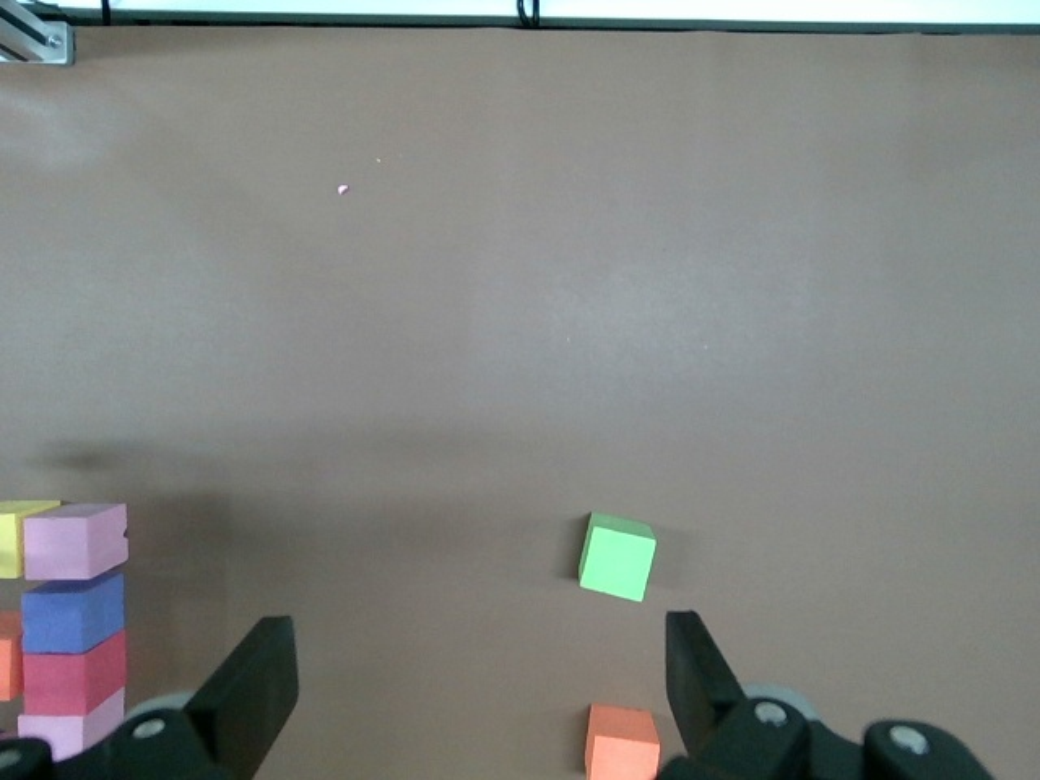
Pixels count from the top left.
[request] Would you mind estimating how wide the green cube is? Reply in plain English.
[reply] Roughly 6.7 centimetres.
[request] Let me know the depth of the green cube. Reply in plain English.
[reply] The camera is 58.4 centimetres from the green cube.
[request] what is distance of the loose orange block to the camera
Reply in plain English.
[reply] Its depth is about 59.4 centimetres.
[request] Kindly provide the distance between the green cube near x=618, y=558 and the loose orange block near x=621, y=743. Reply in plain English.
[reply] Around 18.0 centimetres, point to point.
